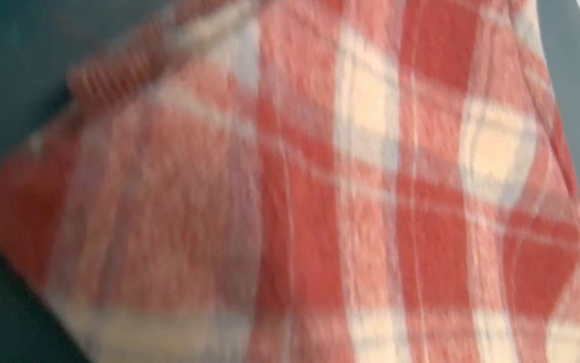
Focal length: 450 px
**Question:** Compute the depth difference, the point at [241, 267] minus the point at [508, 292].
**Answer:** -113 mm.

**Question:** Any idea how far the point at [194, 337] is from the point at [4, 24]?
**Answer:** 80 mm.

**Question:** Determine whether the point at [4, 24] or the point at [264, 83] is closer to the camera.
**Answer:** The point at [4, 24].

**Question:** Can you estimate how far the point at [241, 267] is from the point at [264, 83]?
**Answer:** 51 mm.

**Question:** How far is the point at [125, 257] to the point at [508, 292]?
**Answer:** 191 mm.

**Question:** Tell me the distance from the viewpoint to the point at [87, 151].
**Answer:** 95 mm.

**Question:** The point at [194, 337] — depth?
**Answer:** 102 mm.

